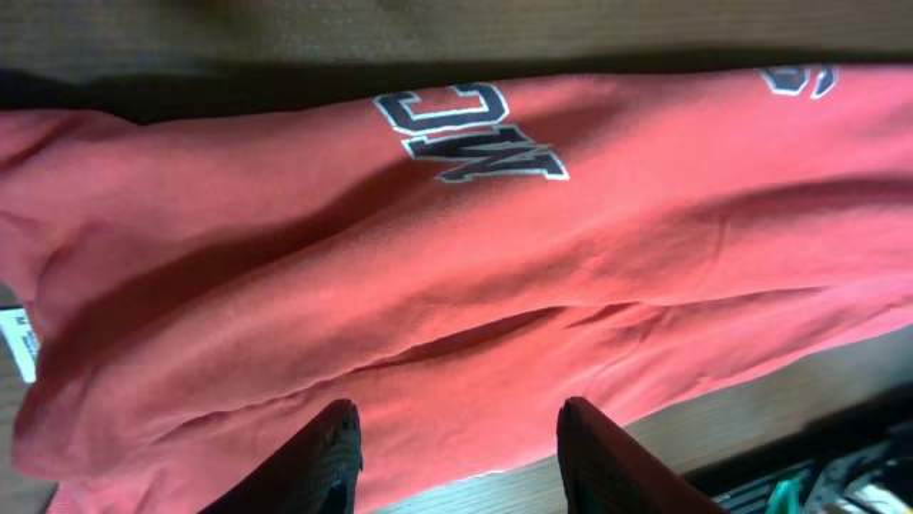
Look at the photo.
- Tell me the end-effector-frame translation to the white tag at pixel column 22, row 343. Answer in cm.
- It's 15.6 centimetres left, 2.7 centimetres down and 6.3 centimetres forward.
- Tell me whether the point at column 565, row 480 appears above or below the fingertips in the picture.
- In the picture, the point at column 565, row 480 is below the fingertips.
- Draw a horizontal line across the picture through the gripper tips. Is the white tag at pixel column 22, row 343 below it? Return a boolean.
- False.
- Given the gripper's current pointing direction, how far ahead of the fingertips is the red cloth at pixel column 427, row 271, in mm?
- 50 millimetres in the pointing direction.
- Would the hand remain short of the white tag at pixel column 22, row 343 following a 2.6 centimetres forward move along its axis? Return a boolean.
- true
